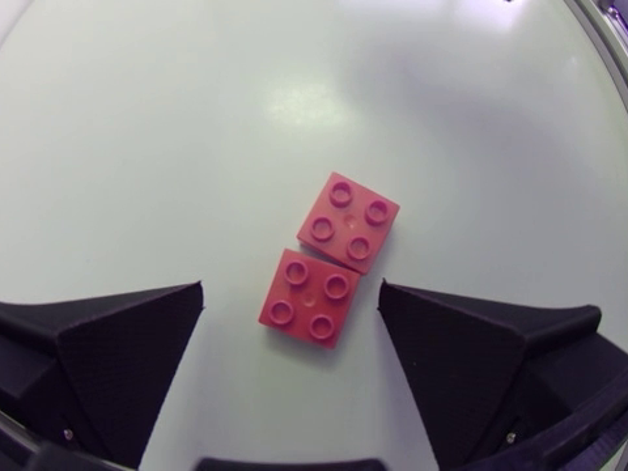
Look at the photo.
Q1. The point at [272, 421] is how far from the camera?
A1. The point at [272, 421] sits about 120 mm away.

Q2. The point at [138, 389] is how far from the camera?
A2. The point at [138, 389] sits about 64 mm away.

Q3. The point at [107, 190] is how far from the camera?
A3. The point at [107, 190] sits about 142 mm away.

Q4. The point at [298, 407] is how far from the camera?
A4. The point at [298, 407] sits about 121 mm away.

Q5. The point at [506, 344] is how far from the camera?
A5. The point at [506, 344] sits about 47 mm away.

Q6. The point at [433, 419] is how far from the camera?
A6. The point at [433, 419] sits about 69 mm away.

